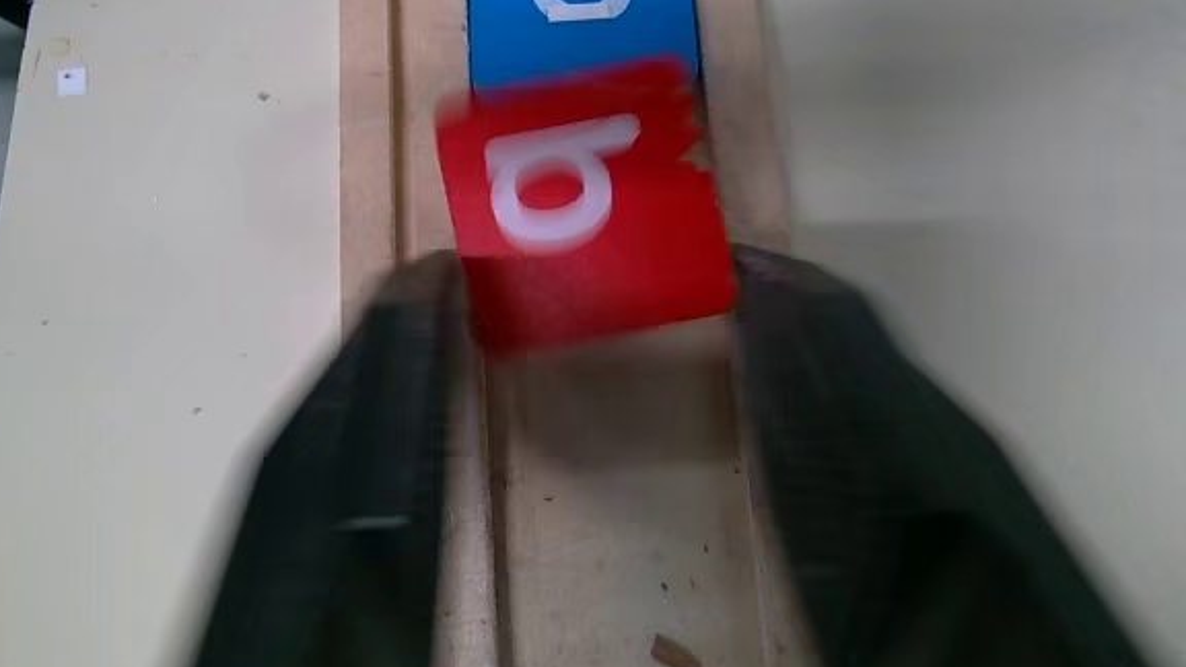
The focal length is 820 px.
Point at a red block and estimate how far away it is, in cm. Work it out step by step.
Pixel: (589, 225)
Edges: (456, 232), (711, 182)
Span in pixels = √((711 − 456)² + (232 − 182)²) = 260 px
Physical span ≈ 3.1 cm
Distance from the camera = focal length × physical span ÷ span in pixels = 820 × 3.1 ÷ 260 = 9.8 cm
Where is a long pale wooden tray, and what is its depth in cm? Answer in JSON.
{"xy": [602, 513], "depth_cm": 10.4}
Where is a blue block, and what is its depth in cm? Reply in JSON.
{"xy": [556, 9], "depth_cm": 11.7}
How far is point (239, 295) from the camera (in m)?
0.12
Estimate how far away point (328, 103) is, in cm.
12.5
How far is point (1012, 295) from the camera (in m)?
0.12
